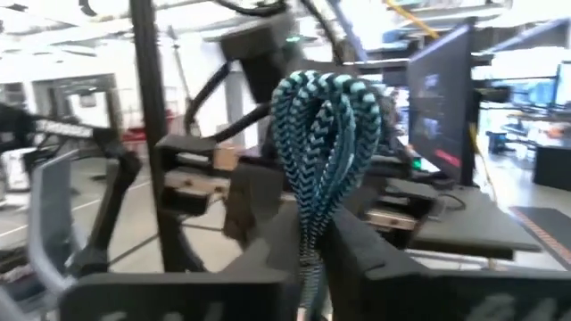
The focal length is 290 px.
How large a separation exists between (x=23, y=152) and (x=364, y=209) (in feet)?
15.280

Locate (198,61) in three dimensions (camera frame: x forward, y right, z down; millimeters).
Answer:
(4835, -1405, -1683)

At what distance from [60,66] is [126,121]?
131.0 cm

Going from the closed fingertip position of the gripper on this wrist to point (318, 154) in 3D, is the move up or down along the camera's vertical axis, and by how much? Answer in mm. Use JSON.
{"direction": "up", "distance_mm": 21}

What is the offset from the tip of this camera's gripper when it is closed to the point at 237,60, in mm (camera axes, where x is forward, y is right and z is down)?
(120, -46, -99)

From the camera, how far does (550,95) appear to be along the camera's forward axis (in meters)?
4.550

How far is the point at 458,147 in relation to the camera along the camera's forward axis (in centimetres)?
69.3

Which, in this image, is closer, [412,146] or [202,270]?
[202,270]

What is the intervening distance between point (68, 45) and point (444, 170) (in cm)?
599.2

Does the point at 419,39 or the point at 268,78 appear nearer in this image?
the point at 268,78

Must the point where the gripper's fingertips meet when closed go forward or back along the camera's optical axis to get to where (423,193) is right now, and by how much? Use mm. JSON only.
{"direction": "forward", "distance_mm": 76}

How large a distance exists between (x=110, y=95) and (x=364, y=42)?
451.7cm

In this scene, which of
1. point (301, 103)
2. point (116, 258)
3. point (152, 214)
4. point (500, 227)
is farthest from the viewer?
point (152, 214)

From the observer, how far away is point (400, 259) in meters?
0.064

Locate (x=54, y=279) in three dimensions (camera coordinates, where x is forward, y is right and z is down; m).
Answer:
(1.277, -1.011, 0.524)

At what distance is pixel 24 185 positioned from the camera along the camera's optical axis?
3553 mm

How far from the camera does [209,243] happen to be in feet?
9.141

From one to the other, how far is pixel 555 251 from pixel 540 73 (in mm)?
3443

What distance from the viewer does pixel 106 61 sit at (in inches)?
196.34

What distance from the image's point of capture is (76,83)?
4904mm

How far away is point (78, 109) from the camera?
196.14 inches

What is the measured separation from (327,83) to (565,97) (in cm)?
621.0

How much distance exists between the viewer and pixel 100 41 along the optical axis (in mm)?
4896

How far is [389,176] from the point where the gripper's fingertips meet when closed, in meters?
0.100

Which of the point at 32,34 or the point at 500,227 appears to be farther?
the point at 32,34

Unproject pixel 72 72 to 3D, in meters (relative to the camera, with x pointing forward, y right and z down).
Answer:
(4.857, -3.546, -1.507)

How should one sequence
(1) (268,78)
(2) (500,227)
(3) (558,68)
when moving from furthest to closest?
(3) (558,68) → (2) (500,227) → (1) (268,78)
